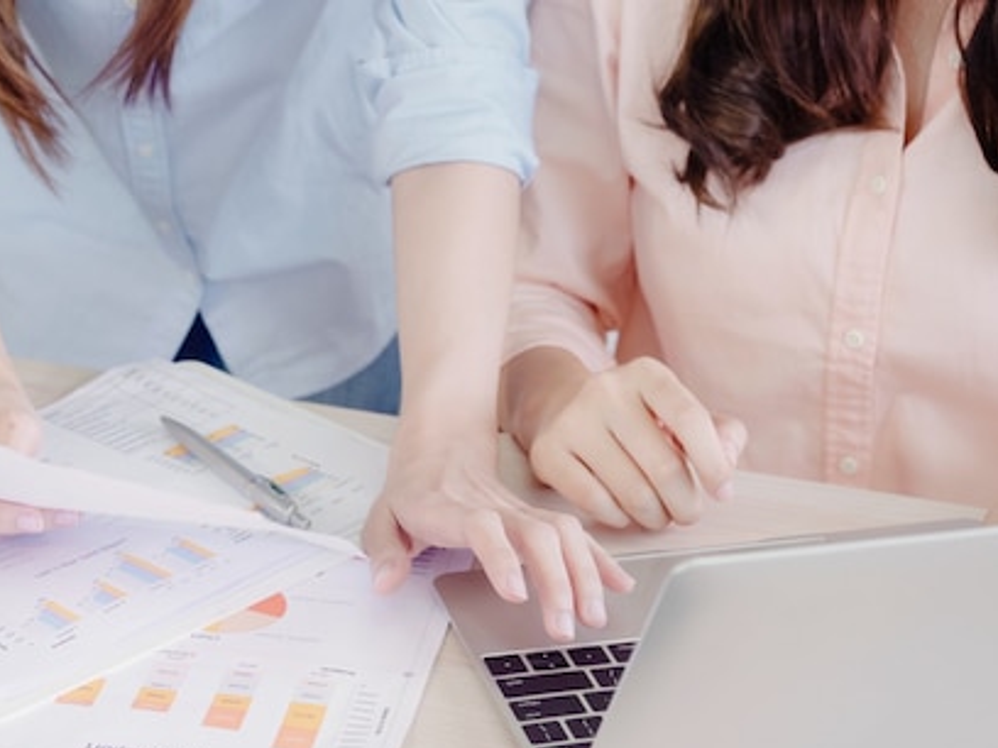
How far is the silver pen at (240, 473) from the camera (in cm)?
95.7
